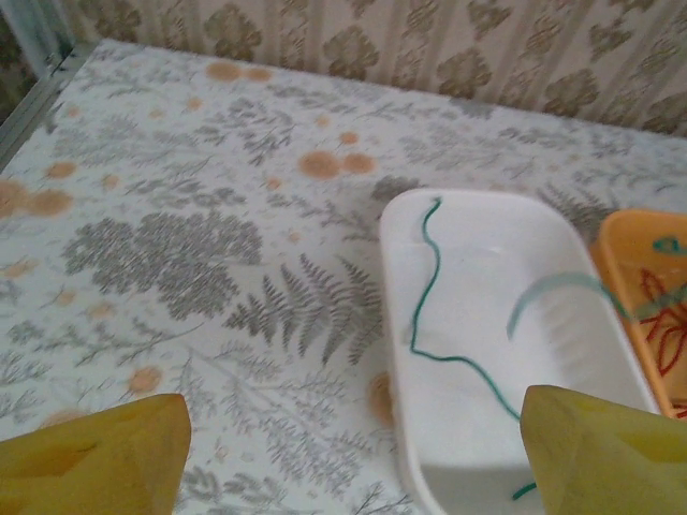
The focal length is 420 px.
Input: For alignment with the orange tray @ (640, 273), what lateral step should the arm take? Round it.
Output: 28 cm to the right
Input: For alignment with the white tray @ (464, 464), what lateral step should the arm take? Round it.
Output: 8 cm to the right
Input: What is the distance between the camera and the white tray @ (464, 464)? Round it.
Output: approximately 28 cm
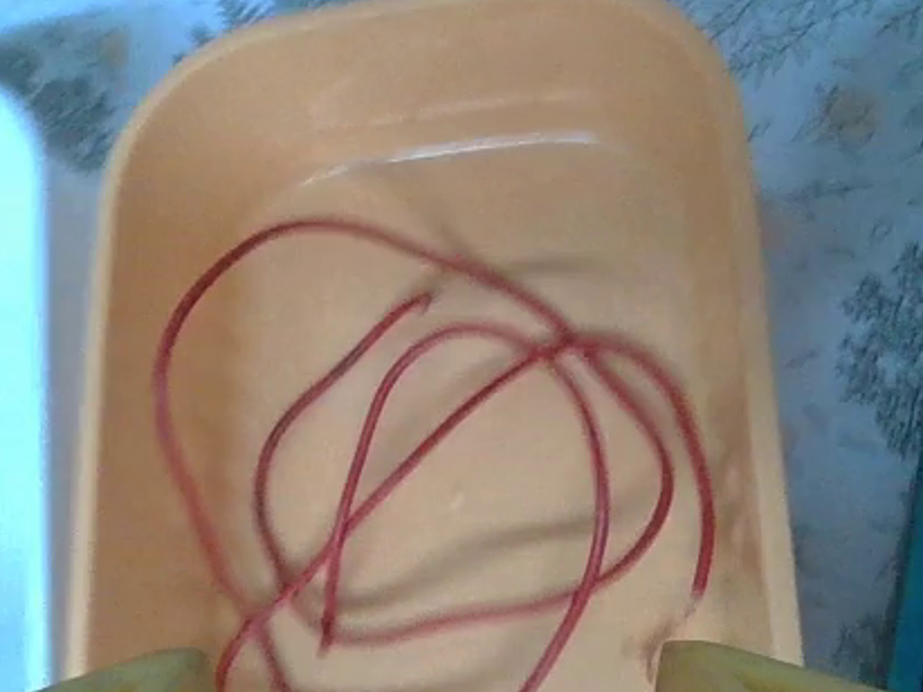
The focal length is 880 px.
Input: For alignment with the orange plastic tub @ (542, 126), what lateral step should the arm take? Round it.
Output: 3 cm to the right
Input: What is the distance between the camera and the orange plastic tub @ (542, 126)? Round it.
Output: approximately 26 cm
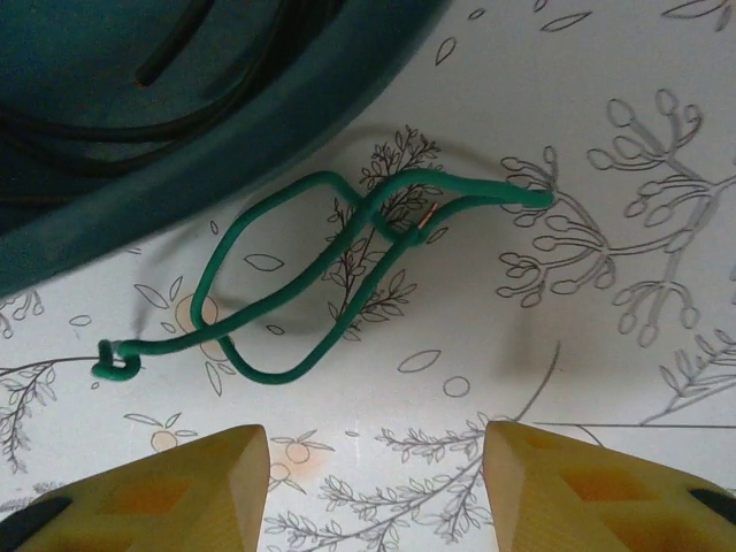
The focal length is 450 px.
Input: For alignment with the teal bin @ (73, 52), what lateral step should the arm take? Round it.
Output: 7 cm to the left
Input: What is the distance between the camera and the teal bin @ (73, 52)? Round it.
Output: approximately 10 cm
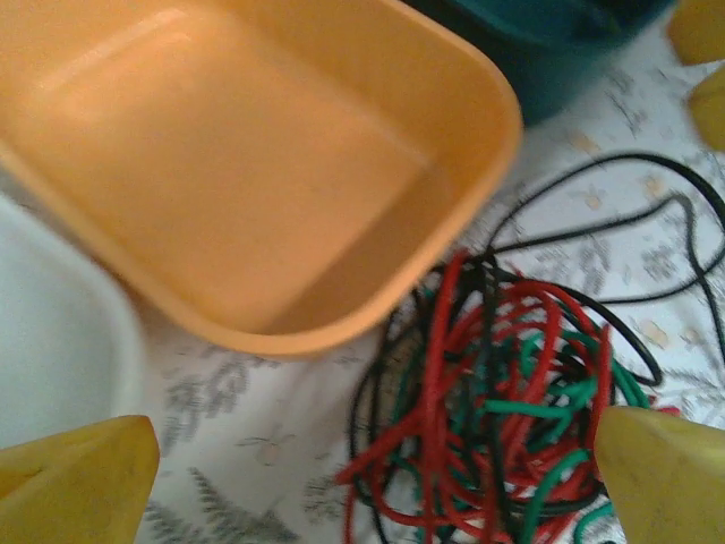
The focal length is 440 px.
Input: For alignment with the teal bin @ (552, 45), what lateral step should the arm take? Round it.
Output: 8 cm to the right
Input: What is the distance between the camera and the teal bin @ (552, 45)? Round it.
Output: approximately 19 cm
